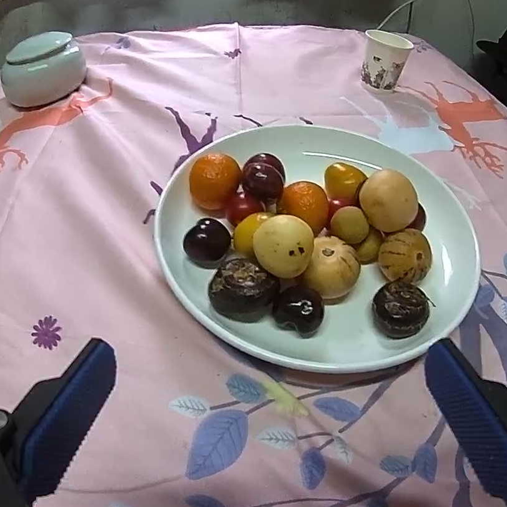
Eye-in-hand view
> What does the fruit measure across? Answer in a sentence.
To fit around the fruit, the fingers should spread 3.8 cm.
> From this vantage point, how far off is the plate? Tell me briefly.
The depth of the plate is 26.9 cm.
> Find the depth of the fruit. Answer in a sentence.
The distance from the camera to the fruit is 24.0 cm.
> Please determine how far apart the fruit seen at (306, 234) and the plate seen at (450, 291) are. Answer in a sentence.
The estimated distance from the plate to the fruit is 12.7 cm.
